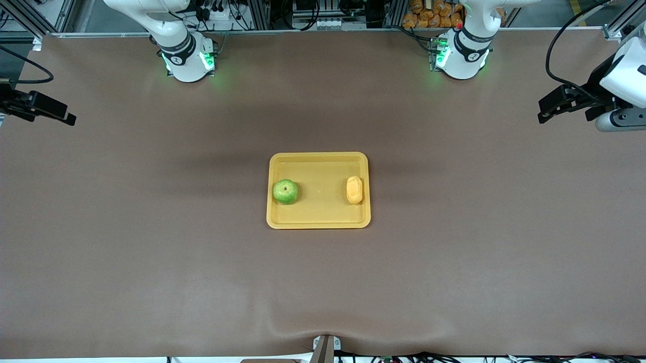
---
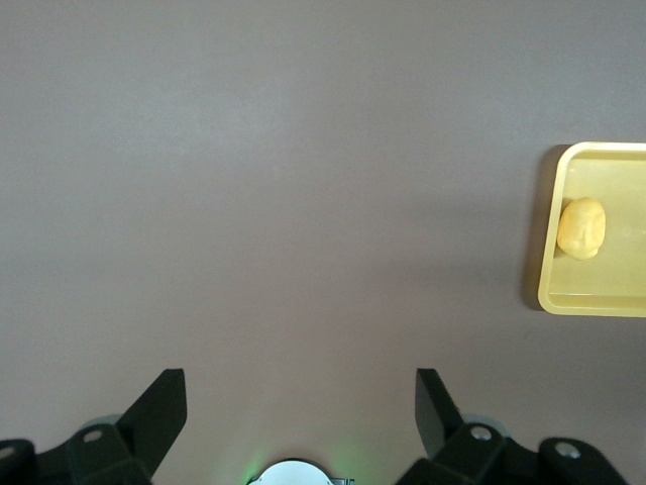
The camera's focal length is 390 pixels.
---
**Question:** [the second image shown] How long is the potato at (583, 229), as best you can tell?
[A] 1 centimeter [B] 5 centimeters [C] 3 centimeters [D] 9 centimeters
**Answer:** D

